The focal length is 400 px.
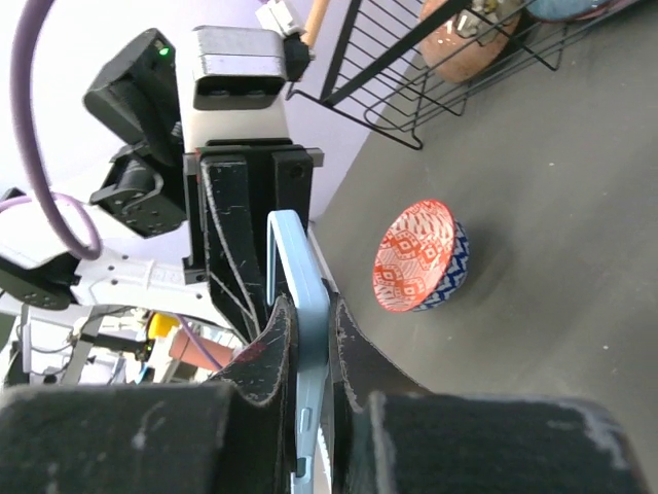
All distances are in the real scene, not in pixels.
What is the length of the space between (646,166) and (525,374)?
176 millimetres

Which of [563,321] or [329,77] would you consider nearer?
[563,321]

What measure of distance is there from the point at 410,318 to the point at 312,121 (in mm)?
440

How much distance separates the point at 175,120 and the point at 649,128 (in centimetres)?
33.9

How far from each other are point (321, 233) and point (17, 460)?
2.396 feet

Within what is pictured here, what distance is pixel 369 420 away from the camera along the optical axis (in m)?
0.034

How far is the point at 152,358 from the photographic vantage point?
4.523 ft

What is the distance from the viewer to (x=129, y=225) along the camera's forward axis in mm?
341

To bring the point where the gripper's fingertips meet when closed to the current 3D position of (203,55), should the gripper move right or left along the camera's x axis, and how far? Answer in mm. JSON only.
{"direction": "left", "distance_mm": 51}

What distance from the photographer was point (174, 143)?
274 millimetres

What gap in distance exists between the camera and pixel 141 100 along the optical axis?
247 mm

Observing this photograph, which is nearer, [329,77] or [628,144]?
[628,144]

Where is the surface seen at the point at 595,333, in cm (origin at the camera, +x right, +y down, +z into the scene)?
(18.6, 5.8, 27.7)

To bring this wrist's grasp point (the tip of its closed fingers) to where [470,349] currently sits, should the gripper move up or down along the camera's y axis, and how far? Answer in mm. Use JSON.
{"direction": "down", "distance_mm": 70}

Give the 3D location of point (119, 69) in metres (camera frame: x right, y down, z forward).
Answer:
(-0.126, -0.109, 0.241)

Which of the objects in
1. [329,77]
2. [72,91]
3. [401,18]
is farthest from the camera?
[401,18]

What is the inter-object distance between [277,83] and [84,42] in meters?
0.580

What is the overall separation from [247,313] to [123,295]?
326 mm

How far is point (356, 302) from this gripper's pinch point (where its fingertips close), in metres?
0.422

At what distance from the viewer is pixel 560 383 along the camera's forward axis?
0.286 metres

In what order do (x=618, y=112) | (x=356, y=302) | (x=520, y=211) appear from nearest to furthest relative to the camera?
(x=618, y=112) → (x=520, y=211) → (x=356, y=302)

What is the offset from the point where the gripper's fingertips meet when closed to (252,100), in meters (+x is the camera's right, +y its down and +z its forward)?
(-0.035, -0.097, 0.056)

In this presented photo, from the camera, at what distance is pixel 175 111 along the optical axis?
258mm

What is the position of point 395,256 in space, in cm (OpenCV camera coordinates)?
(7.4, 0.7, 45.1)

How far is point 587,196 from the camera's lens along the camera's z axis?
319 mm

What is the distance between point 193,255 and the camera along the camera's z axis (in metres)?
0.256

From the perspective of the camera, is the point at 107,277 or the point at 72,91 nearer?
the point at 107,277
